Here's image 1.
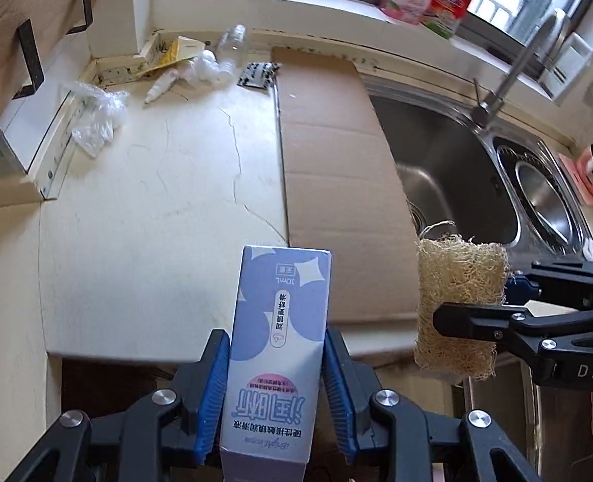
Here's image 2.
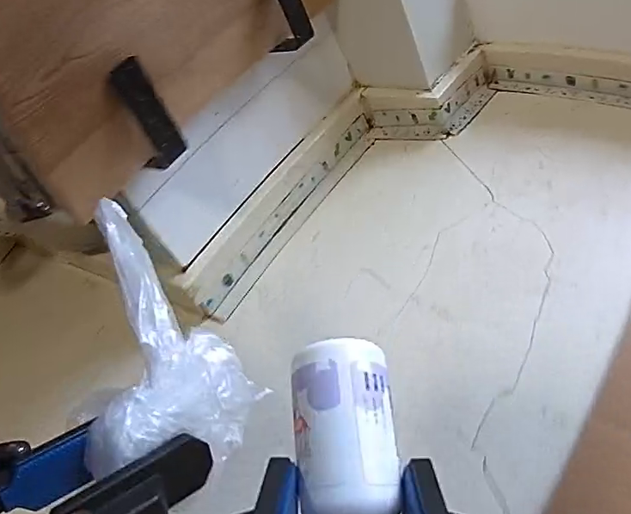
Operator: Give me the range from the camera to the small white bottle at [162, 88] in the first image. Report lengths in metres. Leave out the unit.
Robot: 0.406
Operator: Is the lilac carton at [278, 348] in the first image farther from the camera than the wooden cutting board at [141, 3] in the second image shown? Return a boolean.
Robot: False
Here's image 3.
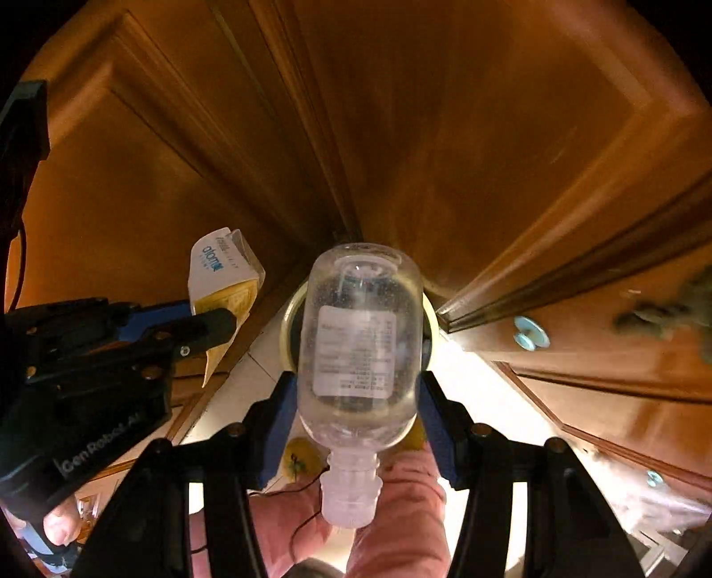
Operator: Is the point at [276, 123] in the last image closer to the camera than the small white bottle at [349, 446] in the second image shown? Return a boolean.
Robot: False
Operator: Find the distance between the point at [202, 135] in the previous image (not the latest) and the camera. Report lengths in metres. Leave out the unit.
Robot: 0.403
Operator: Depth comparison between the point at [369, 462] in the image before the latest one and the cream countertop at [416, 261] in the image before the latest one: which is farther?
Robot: cream countertop at [416, 261] in the image before the latest one
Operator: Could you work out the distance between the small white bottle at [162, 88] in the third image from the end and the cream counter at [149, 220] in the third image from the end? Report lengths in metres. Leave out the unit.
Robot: 0.231
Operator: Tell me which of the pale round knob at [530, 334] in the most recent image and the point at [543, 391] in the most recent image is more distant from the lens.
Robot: point at [543, 391] in the most recent image
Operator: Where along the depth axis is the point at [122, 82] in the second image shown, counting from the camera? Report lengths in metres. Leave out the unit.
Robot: 0.286
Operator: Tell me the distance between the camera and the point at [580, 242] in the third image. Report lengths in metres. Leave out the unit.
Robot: 0.096
